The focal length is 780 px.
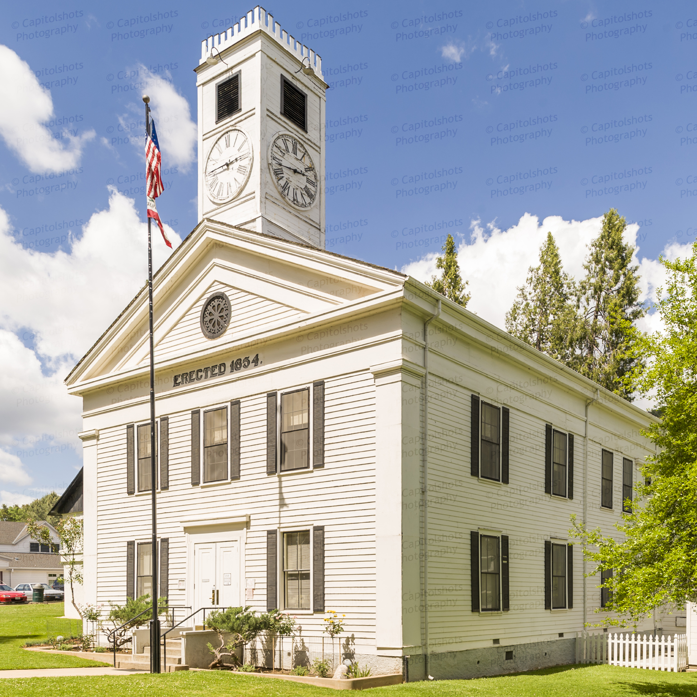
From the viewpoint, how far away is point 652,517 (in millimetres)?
16062

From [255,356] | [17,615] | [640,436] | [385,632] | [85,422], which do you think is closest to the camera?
[385,632]

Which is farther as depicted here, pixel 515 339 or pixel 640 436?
pixel 640 436

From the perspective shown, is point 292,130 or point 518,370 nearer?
point 518,370

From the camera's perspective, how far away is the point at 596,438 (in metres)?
25.9

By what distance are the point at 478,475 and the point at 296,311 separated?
19.5ft

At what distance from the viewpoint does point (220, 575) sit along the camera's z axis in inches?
766

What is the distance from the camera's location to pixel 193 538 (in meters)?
20.4

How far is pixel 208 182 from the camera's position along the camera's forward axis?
84.5ft

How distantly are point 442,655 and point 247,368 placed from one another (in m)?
8.22

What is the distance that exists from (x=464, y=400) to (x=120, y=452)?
35.2 feet

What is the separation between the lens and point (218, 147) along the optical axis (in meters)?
25.6

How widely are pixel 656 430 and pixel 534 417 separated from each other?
4.76m

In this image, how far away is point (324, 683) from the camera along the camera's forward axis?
14.7m

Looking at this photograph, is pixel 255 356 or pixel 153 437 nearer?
pixel 153 437

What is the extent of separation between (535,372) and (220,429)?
8935 mm

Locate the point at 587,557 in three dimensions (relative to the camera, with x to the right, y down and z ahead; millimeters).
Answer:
(5658, 4928, 18531)

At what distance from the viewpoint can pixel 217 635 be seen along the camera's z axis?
58.1ft

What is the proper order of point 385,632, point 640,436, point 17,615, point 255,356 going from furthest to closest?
point 17,615 → point 640,436 → point 255,356 → point 385,632

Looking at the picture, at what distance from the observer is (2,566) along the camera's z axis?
72.7m

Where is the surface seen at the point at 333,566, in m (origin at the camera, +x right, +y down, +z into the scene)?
(-0.32, 4.71, 16.98)

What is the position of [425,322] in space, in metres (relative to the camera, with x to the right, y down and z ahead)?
(1.73, -0.58, 17.55)

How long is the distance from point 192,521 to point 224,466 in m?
1.78
